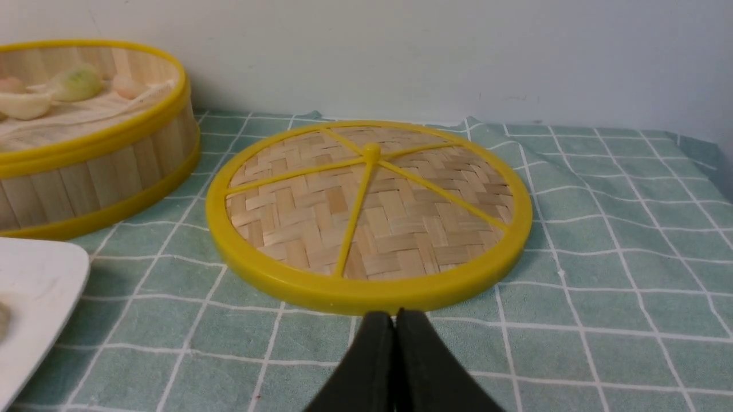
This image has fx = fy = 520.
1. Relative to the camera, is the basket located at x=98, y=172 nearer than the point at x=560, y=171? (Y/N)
Y
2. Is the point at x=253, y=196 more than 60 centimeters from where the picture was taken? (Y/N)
N
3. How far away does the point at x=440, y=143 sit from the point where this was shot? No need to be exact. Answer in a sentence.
From where the picture was taken, the point at x=440, y=143 is about 47 centimeters away.
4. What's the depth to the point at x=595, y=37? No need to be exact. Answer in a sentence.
The distance between the lens and the point at x=595, y=37 is 50 centimeters.
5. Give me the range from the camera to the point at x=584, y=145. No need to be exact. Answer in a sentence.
The camera sees the point at x=584, y=145 at a depth of 52 centimeters.
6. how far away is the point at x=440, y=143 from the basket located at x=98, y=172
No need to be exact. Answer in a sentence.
From the basket located at x=98, y=172 to the point at x=440, y=143 it is 28 centimeters.
